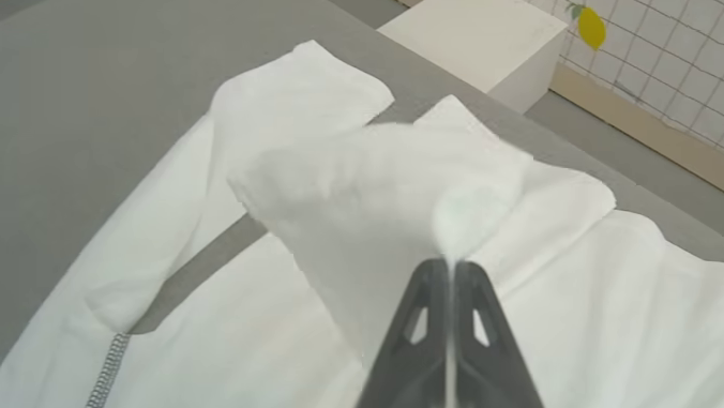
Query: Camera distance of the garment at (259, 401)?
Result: The camera is 293 mm from the garment at (259, 401).
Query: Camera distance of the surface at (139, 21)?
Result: The camera is 514 mm from the surface at (139, 21).
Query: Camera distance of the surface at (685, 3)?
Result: The camera is 674 mm from the surface at (685, 3).
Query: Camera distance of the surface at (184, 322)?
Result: The camera is 324 mm from the surface at (184, 322).
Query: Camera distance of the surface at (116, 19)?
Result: The camera is 518 mm from the surface at (116, 19).
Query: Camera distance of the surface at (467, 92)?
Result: The camera is 465 mm from the surface at (467, 92).
